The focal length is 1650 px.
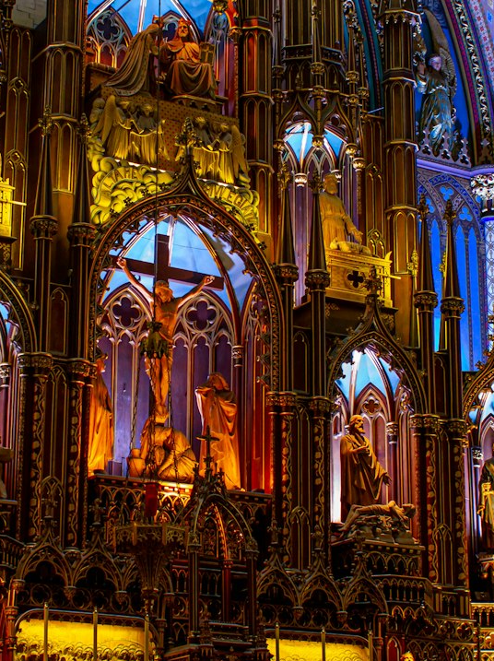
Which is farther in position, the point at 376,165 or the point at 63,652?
the point at 376,165

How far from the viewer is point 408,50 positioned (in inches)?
1278

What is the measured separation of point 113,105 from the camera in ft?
93.9

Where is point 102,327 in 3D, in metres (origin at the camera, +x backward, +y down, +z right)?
(-27.88, -0.05, -2.44)

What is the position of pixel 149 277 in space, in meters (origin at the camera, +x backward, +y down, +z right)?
(-28.70, -0.92, -1.70)

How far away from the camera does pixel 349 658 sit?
27.1 m

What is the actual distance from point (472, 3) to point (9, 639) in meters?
18.7

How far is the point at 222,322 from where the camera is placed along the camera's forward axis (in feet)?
95.9

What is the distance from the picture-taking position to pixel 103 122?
93.2 feet

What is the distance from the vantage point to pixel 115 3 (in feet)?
99.6

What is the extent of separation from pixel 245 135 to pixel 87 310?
17.3ft

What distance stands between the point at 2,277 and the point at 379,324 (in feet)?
23.0

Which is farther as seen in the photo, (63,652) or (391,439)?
(391,439)

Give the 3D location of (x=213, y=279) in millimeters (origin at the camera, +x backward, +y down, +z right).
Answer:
(-29128, -896, -595)

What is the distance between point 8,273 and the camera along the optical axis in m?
26.3

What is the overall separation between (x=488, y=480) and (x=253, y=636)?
6.25 metres

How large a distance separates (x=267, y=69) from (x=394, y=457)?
24.6ft

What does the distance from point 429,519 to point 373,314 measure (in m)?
3.67

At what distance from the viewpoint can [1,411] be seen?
26318 millimetres

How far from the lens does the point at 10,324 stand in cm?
2631
